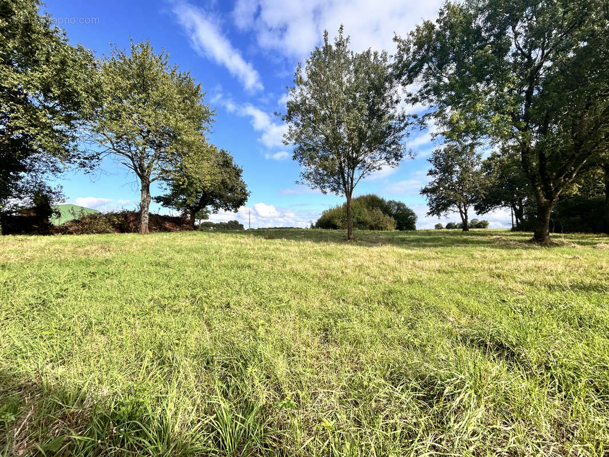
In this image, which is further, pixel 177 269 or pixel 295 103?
pixel 295 103

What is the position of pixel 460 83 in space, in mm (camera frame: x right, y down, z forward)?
(7887, -7311, 10227)

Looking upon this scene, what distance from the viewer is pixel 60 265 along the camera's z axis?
5191 mm

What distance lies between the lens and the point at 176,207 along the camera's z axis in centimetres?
2270

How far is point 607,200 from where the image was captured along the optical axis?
49.5 feet

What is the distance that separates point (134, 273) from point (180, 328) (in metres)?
3.27

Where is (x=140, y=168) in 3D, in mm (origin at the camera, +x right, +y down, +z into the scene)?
(-11986, -4372, 14836)

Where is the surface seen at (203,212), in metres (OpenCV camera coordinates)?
(-16.86, -2.71, 33.69)

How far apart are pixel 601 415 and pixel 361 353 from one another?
5.42 feet

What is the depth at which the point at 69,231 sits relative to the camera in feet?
46.0

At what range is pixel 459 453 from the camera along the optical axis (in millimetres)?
1230

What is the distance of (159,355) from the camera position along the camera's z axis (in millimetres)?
2098

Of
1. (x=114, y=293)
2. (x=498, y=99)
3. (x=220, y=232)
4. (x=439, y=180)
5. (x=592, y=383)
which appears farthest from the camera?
(x=439, y=180)

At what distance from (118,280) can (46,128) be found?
1450 centimetres

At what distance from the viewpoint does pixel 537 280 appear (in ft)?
14.2

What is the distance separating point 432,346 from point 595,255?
9.90 meters

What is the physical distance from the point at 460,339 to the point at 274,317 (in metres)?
2.27

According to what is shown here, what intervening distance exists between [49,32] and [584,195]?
41.9 m

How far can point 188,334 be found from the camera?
2.43 metres

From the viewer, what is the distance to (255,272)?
202 inches

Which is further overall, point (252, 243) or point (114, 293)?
point (252, 243)

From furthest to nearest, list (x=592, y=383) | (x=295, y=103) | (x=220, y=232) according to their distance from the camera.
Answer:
(x=220, y=232), (x=295, y=103), (x=592, y=383)

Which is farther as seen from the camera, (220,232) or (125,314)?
(220,232)
